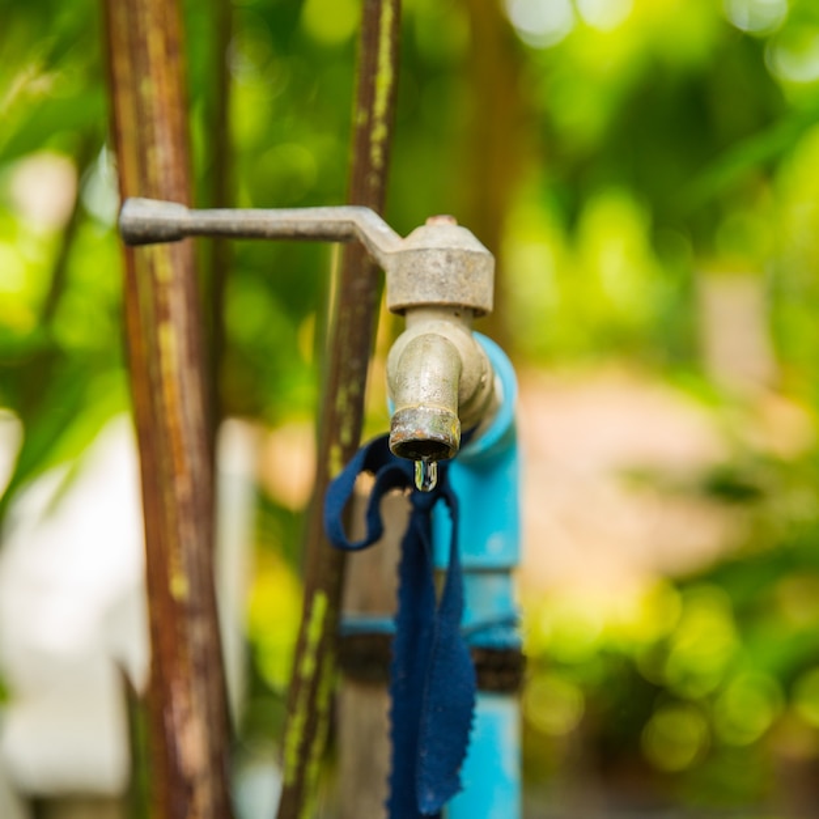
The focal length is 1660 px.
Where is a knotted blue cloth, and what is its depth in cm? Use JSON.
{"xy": [416, 637], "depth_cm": 54.5}
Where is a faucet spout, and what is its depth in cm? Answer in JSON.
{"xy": [436, 385], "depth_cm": 46.3}
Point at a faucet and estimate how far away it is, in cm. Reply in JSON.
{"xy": [412, 291], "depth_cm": 50.0}
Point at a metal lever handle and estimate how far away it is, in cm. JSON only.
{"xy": [258, 224], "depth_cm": 51.9}
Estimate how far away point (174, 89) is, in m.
0.603
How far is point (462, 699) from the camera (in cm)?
51.7
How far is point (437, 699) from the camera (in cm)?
51.7
